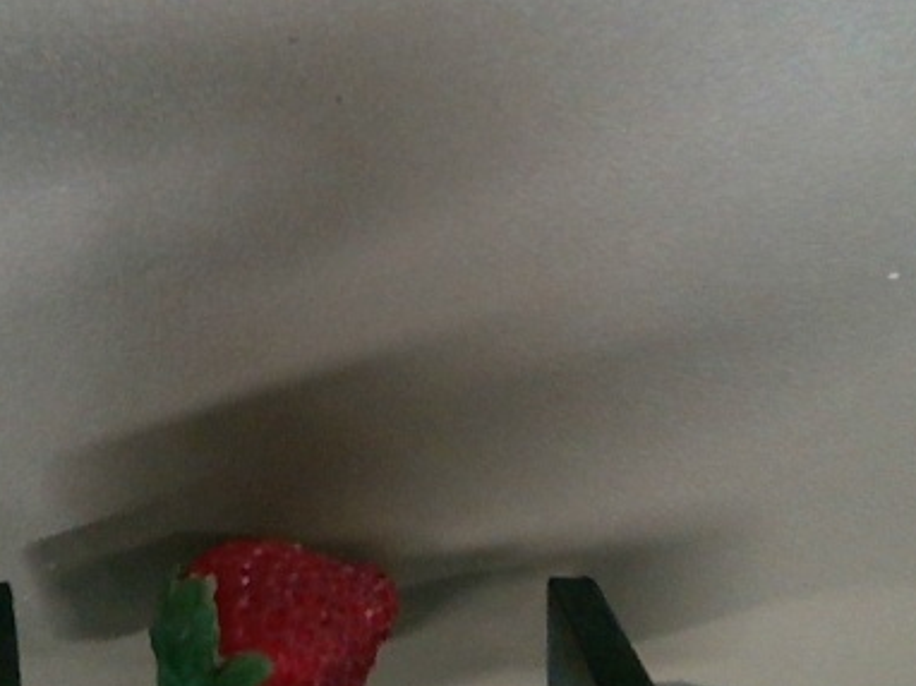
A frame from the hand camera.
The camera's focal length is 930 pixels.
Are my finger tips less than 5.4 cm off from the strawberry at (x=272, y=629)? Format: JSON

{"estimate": true}

